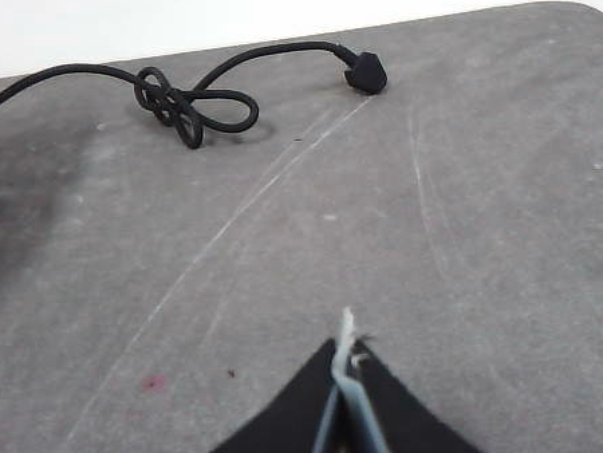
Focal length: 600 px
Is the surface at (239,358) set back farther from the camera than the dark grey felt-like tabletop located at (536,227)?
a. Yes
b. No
b. No
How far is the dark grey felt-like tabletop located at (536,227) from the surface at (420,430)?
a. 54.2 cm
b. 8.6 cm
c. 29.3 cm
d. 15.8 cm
c. 29.3 cm
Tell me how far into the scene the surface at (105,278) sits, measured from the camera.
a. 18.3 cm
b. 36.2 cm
b. 36.2 cm
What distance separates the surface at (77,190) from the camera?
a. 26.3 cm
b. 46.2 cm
b. 46.2 cm
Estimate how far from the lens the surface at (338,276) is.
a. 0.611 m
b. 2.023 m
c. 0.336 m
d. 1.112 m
c. 0.336 m
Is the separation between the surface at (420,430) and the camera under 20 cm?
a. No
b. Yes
b. Yes
